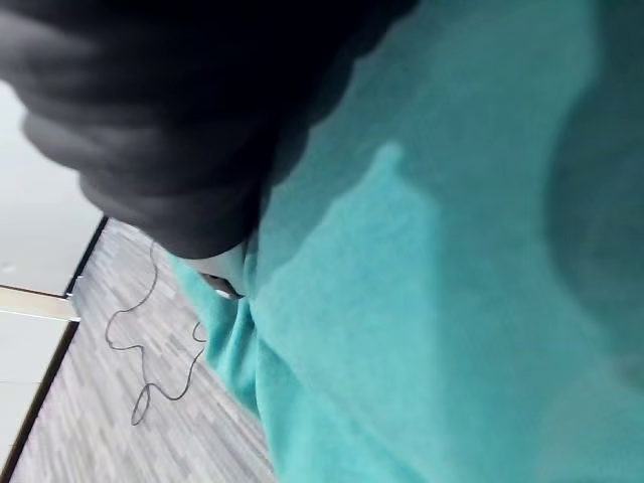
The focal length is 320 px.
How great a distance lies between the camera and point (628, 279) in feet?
0.22

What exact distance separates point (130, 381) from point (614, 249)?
4.600 ft

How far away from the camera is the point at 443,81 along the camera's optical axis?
0.259ft

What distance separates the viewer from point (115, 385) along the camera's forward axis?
4.053 ft

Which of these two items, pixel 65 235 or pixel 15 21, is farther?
pixel 65 235

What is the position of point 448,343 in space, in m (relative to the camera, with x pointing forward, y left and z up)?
(0.089, -0.039, -0.024)

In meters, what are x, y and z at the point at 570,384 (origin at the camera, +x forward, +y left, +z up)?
(0.078, -0.065, -0.031)

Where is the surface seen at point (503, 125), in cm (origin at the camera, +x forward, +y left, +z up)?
(7.4, -4.6, 3.1)

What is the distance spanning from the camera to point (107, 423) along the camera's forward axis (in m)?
1.17

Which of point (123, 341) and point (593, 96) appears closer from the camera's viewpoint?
point (593, 96)

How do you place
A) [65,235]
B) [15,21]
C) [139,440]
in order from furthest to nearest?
1. [65,235]
2. [139,440]
3. [15,21]

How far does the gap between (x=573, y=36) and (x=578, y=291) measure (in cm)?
5.6

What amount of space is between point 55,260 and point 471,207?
2.29 m

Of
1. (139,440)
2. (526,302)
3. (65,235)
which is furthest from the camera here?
(65,235)

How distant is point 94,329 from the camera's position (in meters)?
1.55

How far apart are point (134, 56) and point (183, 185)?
0.097ft

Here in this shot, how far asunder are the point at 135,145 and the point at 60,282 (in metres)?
2.30

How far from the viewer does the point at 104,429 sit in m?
1.16

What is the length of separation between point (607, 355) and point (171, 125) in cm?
11.4

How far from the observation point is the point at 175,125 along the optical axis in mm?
77

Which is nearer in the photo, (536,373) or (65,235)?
(536,373)

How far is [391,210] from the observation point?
0.300 ft

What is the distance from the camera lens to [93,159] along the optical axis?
6.9 cm
